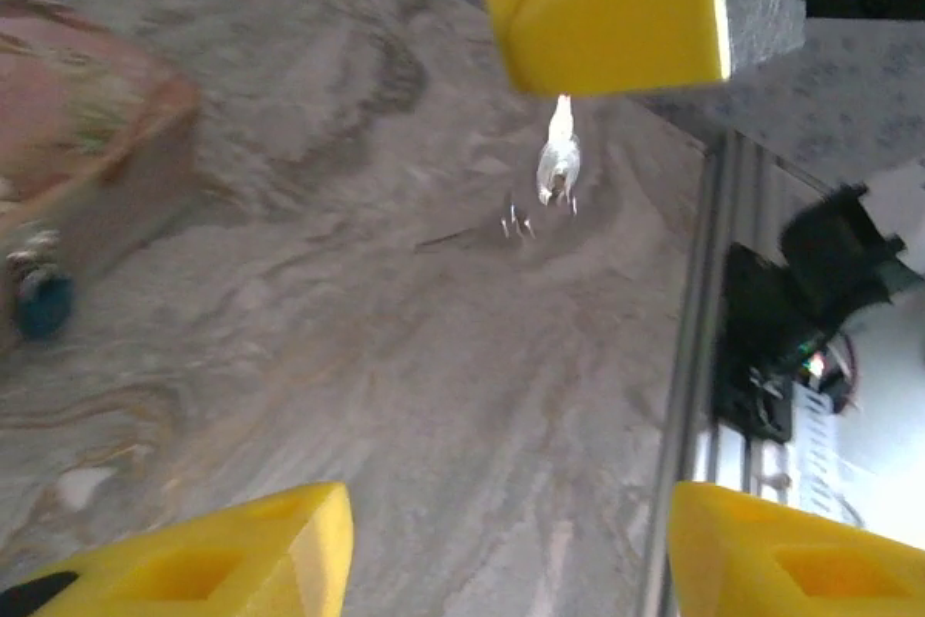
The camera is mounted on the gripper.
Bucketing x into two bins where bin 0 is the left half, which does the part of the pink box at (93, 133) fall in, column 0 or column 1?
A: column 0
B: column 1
A
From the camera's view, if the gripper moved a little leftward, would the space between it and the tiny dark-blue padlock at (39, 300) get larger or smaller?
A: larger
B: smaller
B
